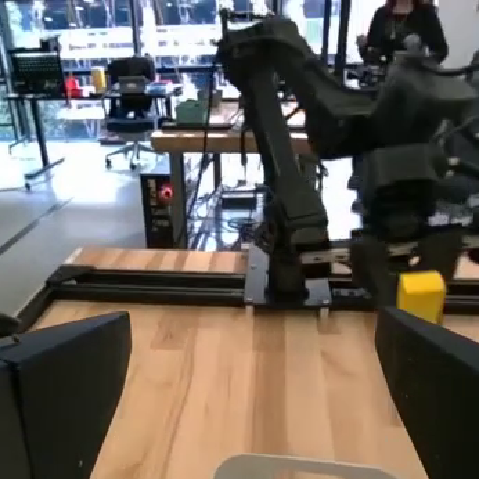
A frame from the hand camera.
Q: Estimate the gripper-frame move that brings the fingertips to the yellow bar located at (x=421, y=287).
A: right by 141 mm, down by 80 mm, forward by 201 mm
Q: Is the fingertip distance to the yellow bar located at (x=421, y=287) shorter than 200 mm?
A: no
